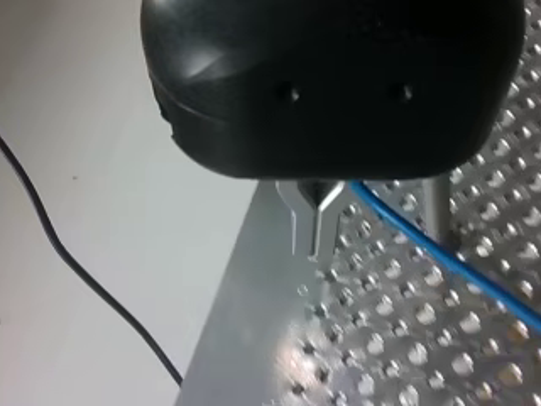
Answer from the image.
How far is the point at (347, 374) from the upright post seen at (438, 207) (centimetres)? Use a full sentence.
The segment joining the point at (347, 374) and the upright post seen at (438, 207) has a length of 9.0 centimetres.
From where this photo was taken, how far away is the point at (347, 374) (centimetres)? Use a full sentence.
In camera coordinates, the point at (347, 374) has a depth of 24.3 centimetres.
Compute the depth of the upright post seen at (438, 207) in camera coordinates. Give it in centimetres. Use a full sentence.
From where the picture was taken, the upright post seen at (438, 207) is about 22.2 centimetres away.
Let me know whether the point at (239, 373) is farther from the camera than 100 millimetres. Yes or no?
yes
